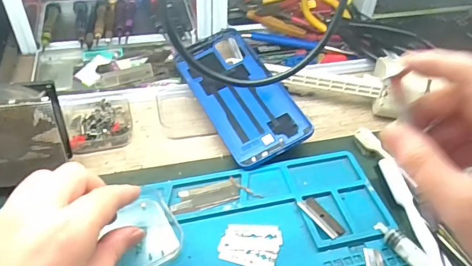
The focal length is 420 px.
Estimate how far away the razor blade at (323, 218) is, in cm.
33.0
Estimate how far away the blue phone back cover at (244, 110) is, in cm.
41.3
